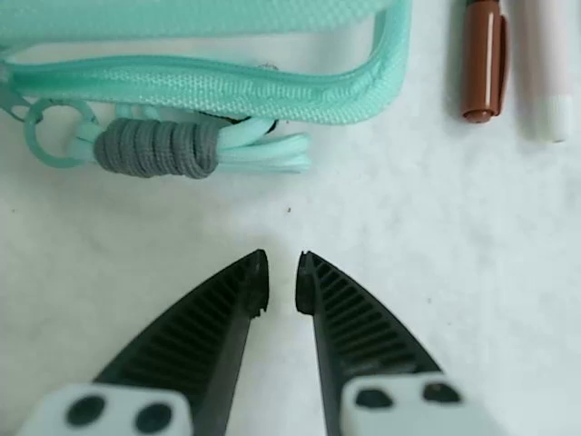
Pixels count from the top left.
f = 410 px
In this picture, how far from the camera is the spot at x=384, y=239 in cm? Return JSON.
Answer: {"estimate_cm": 17.5}
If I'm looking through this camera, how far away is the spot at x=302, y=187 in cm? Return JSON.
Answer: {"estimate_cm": 17.4}
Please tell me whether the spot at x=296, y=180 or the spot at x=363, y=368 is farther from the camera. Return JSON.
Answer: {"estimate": "spot at x=296, y=180"}
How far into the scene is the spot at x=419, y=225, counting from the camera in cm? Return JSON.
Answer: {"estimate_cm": 17.7}
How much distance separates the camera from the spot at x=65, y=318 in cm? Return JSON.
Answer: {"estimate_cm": 16.5}
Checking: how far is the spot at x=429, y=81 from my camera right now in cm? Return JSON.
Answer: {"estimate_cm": 18.2}
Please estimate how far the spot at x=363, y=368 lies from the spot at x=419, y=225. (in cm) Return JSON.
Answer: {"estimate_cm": 10.3}
